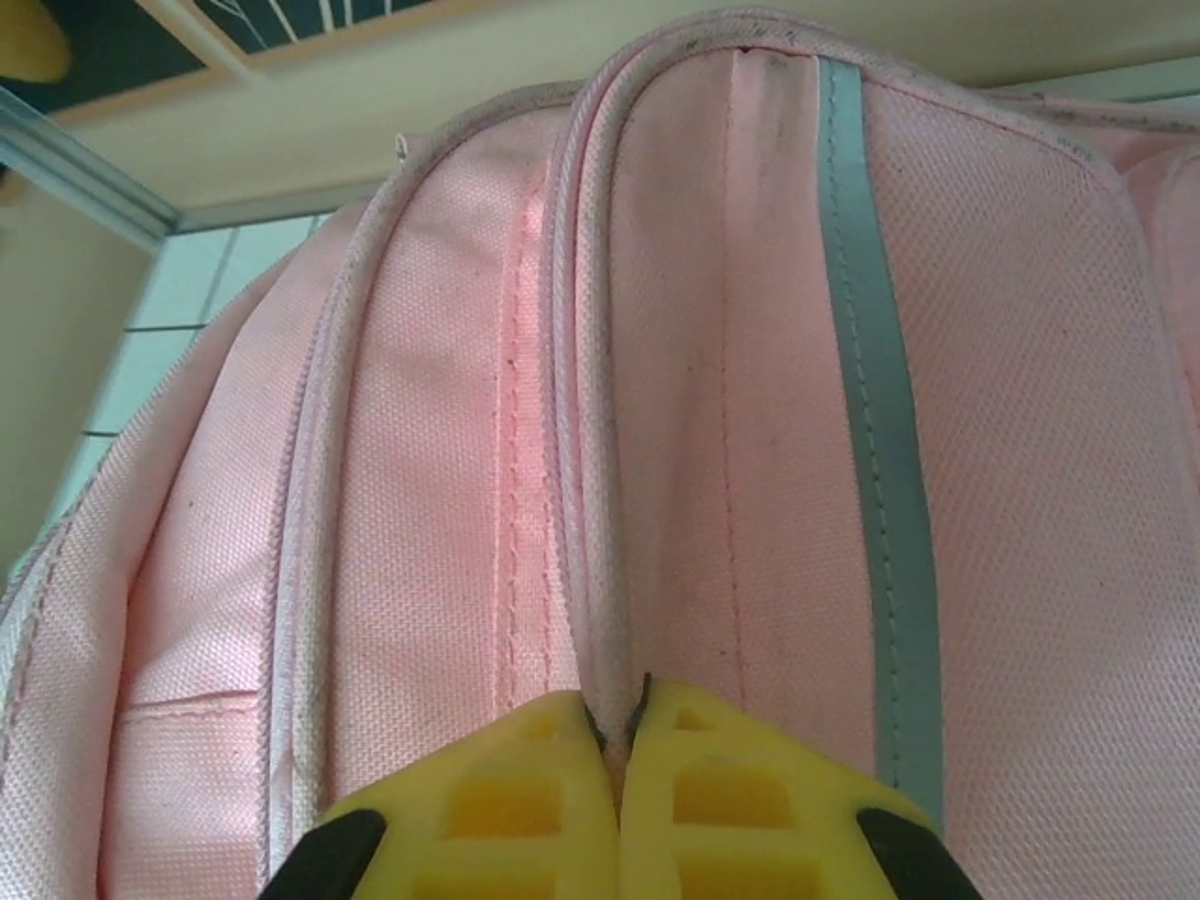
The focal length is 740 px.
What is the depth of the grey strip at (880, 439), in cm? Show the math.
Physical size ≈ 1.2 cm
Edge pixels: (851, 443), (916, 436)
Size in the image = sqrt((916 - 851)^2 + (443 - 436)^2) = 65 px
Depth = focal length * physical size / size in the image = 740 * 1.2 / 65 = 13.7 cm
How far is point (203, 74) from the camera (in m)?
0.526
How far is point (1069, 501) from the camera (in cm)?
13.5
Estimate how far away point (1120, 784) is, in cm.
12.0
